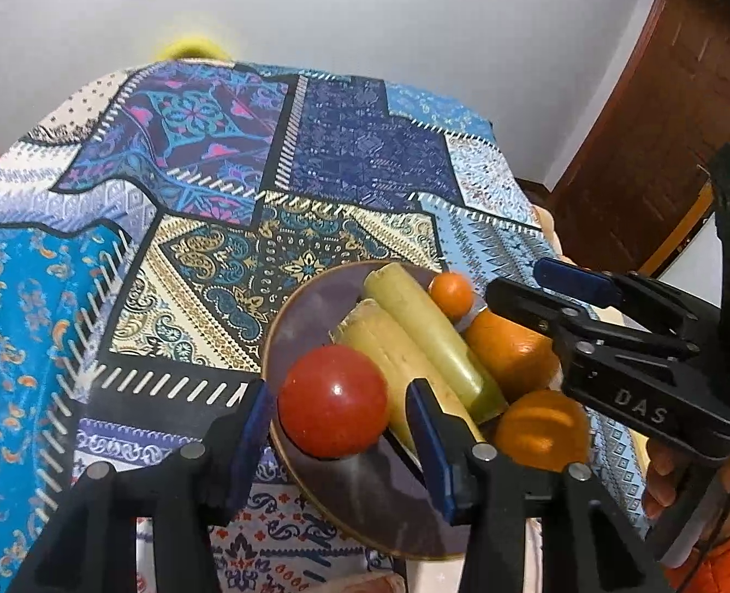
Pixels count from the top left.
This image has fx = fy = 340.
Give an estimate of the distance between pixel 494,225 and pixel 164,51. Reply in plain English. Measured in 3D, the distance from pixel 494,225 to pixel 164,51 is 1.109m.
Check which of pixel 494,225 and pixel 460,451 is farther from the camera. Reply in plain English. Of pixel 494,225 and pixel 460,451, the one with the larger depth is pixel 494,225.
Let me know the depth of pixel 313,384. Reply in plain English. As far as I can tell, pixel 313,384 is 0.128m from the camera.
How far would I have to move to get from pixel 613,391 to pixel 313,384 in a straight line? Reply in plain English. From pixel 613,391 to pixel 313,384 it is 0.112m.
Are the camera and pixel 613,391 less than 0.2m apart? Answer yes or no. yes
In this photo, does pixel 164,51 lie less than 1.5m from the point the shot was taken from? Answer yes or no. yes
Pixel 255,91 — depth? Reply in plain English. Pixel 255,91 appears at a camera distance of 0.347m.
I'd like the distance from the camera to pixel 466,148. Reply in plain English. The photo places pixel 466,148 at a depth of 0.422m.
